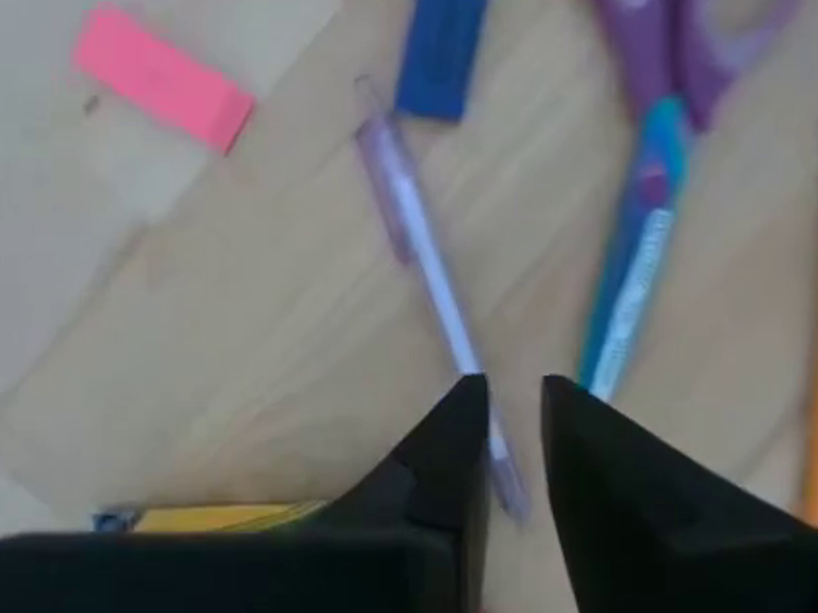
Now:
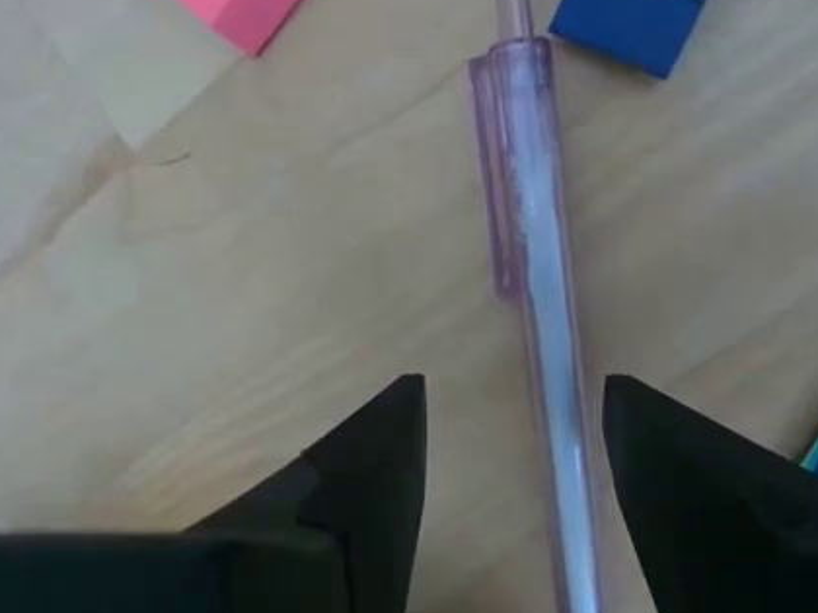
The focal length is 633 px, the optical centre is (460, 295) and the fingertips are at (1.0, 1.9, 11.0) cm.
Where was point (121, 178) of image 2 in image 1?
[147, 244]
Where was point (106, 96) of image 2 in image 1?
[131, 195]
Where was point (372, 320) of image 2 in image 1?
[321, 297]
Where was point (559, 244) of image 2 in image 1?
[427, 227]
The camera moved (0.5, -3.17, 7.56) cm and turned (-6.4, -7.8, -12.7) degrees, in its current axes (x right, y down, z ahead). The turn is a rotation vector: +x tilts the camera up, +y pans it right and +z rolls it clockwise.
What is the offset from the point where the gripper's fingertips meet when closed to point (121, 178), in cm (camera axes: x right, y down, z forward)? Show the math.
Match in image 1: (147, 244)
Lens distortion: small
Corrected for the turn = (147, 244) rotated by (6.4, 7.8, 12.7) degrees = (268, 121)
Shift in x = 268 − 121 = 147 px
Pixels from centre = 268 − 460 = -192 px
Depth = (focal length × move right − pixels from centre × move ahead) ÷ shift = (633 × 0.5 − (-192) × 7.56) ÷ 147 = (316.5 − (-1451.52)) ÷ 147 = 1768.02 ÷ 147 = 12.0 cm
Right of the camera = (x − centre x) × depth ÷ focal length = (121 − 460) × 12.0 ÷ 633 = -6.4 cm
Down from the camera = (y − centre y) × depth ÷ focal length = (178 − 295) × 12.0 ÷ 633 = -2.2 cm
Offset = (right, down, depth) − fingertips = (-6.4, -2.2, 12.0) − (1.0, 1.9, 11.0) = (-7.4, -4.1, 1.0) cm
Would closing now pinch that exact spot? no
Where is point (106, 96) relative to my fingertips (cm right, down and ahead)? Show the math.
Match in image 1: (131, 195)
Lens distortion: small
Corrected for the turn = (131, 195) rotated by (6.4, 7.8, 12.7) degrees = (262, 70)
Shift in x = 262 − 106 = 156 px
Pixels from centre = 262 − 460 = -198 px
Depth = (focal length × move right − pixels from centre × move ahead) ÷ shift = (633 × 0.5 − (-198) × 7.56) ÷ 156 = (316.5 − (-1496.88)) ÷ 156 = 1813.38 ÷ 156 = 11.6 cm
Right of the camera = (x − centre x) × depth ÷ focal length = (106 − 460) × 11.6 ÷ 633 = -6.5 cm
Down from the camera = (y − centre y) × depth ÷ focal length = (96 − 295) × 11.6 ÷ 633 = -3.6 cm
Offset = (right, down, depth) − fingertips = (-6.5, -3.6, 11.6) − (1.0, 1.9, 11.0) = (-7.5, -5.5, 0.6) cm
Would closing now pinch that exact spot? no
